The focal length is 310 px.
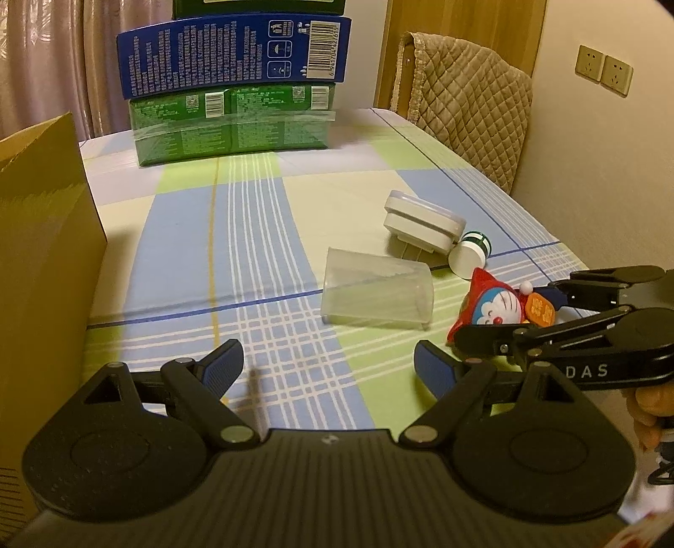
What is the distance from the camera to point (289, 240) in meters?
0.265

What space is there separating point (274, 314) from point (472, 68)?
0.670 metres

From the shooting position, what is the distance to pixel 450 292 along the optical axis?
0.777ft

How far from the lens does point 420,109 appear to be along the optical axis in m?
0.569

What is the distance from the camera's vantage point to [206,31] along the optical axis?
0.259 meters

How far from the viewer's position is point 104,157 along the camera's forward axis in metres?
0.374

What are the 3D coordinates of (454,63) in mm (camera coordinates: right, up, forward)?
(262, 432, 527)

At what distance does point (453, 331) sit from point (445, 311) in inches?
1.18

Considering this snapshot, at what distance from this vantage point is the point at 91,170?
345 millimetres

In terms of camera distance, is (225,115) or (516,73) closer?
(225,115)

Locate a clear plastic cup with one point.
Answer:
[375,295]

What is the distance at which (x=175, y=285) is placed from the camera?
0.216m

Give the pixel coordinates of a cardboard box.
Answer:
(37, 253)

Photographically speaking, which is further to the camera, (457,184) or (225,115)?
(457,184)

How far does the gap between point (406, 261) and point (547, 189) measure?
0.791 metres

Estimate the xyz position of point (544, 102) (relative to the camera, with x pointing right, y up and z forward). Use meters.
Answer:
(0.605, 0.466, 0.647)

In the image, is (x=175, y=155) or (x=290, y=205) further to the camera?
(x=175, y=155)

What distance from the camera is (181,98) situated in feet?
1.008

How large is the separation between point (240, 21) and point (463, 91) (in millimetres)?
503
